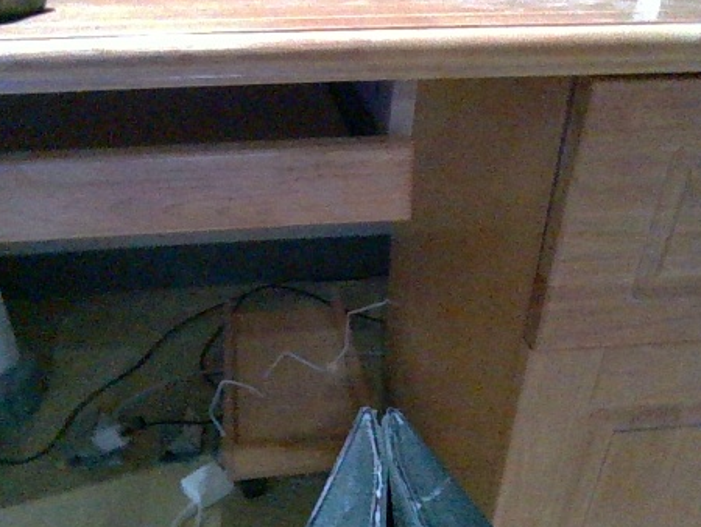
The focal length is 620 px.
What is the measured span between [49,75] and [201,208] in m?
0.101

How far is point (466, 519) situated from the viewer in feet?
0.244

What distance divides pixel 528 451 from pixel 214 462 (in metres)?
0.644

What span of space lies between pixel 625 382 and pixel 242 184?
1.100 ft

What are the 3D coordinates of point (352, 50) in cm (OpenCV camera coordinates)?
(0.1, -11.1, 32.9)

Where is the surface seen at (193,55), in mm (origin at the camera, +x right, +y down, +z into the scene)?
(-80, -106, 319)

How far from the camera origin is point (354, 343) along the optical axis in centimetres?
123.6

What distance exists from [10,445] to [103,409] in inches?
6.43

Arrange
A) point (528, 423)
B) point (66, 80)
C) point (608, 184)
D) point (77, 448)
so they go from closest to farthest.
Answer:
point (66, 80), point (608, 184), point (528, 423), point (77, 448)

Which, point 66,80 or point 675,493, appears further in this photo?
point 675,493

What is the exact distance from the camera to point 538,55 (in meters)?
0.345

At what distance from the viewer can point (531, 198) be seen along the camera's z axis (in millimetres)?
442

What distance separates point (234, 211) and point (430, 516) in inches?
11.58

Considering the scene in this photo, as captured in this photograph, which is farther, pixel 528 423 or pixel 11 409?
pixel 11 409

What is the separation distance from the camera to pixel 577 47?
345 mm

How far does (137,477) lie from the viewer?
0.983m

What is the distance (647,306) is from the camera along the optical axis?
448mm

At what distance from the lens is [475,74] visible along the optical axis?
348 millimetres

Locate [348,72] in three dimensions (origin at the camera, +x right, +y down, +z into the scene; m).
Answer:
(-0.001, -0.101, 0.334)

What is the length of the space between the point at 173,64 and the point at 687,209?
331 mm

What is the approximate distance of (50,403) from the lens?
1121 millimetres

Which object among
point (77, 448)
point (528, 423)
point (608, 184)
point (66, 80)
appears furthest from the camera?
point (77, 448)
